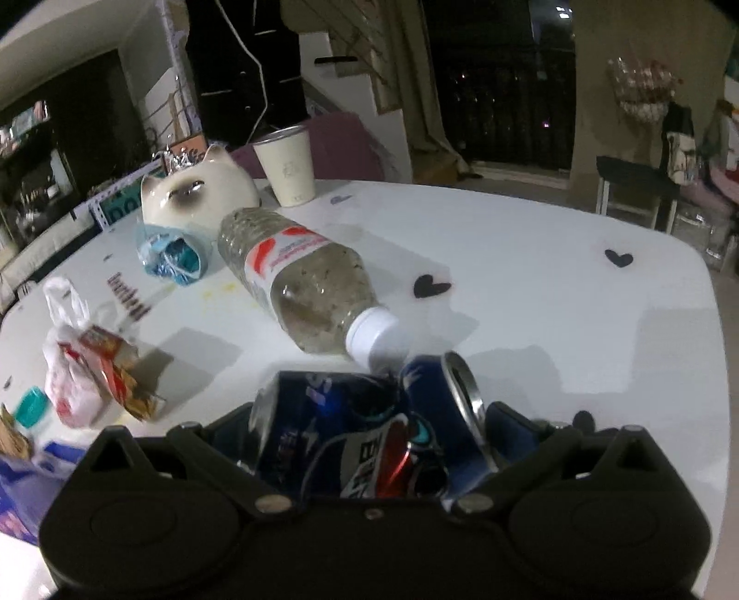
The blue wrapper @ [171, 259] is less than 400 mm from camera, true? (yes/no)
yes
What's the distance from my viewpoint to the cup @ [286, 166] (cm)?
Estimated at 40.6 cm.
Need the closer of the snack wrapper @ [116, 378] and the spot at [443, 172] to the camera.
It looks like the snack wrapper @ [116, 378] is nearer.
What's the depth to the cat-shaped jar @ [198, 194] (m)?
The depth is 0.374 m.
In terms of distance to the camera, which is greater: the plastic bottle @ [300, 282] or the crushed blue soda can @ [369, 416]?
The plastic bottle sits farther back.
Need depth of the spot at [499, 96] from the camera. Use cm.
Looks like 191.1 cm.
